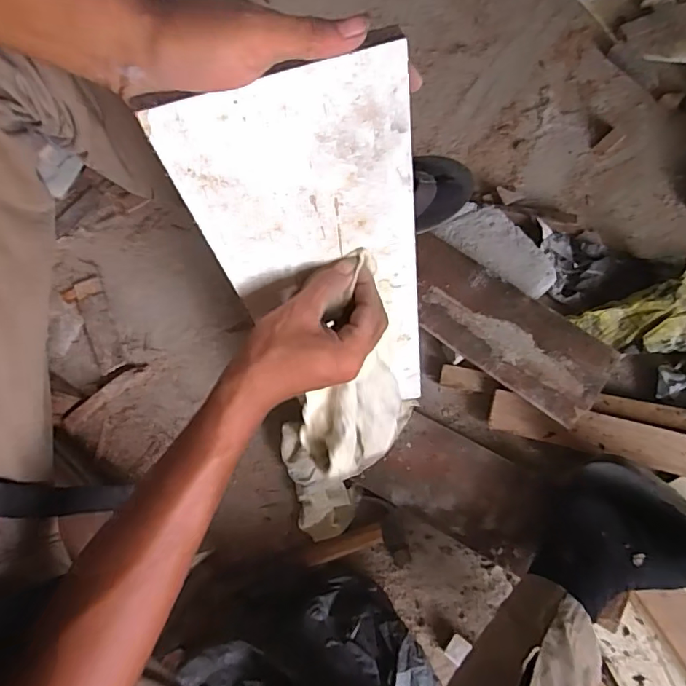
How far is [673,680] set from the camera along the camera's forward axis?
0.593 meters

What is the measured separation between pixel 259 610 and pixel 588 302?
1.960 ft

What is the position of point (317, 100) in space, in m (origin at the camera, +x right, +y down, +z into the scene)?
(-0.014, -0.137, 0.284)

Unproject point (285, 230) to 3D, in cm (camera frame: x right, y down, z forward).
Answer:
(-4.0, -8.1, 36.4)

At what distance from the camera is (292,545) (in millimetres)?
675

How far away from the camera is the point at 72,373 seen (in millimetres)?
763

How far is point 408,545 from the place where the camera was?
66.1cm

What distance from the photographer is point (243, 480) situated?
27.59 inches

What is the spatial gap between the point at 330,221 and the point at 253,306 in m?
0.105

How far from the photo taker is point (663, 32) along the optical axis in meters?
0.845

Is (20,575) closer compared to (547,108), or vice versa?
(20,575)

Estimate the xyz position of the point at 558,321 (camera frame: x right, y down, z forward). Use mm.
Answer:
(280, -29, 644)

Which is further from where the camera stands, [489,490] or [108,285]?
[108,285]

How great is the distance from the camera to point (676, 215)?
758mm

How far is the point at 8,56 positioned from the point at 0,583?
1.168ft

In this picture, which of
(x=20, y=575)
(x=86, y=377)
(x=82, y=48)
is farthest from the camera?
(x=86, y=377)

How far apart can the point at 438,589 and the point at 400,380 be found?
0.892ft

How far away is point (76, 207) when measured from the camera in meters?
0.834

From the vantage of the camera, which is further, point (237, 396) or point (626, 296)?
point (626, 296)

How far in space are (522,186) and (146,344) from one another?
63.0 cm

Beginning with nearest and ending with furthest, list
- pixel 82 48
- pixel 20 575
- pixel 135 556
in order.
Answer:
pixel 82 48, pixel 135 556, pixel 20 575

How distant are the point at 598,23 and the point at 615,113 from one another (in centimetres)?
19.5

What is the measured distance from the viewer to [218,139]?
0.950 ft
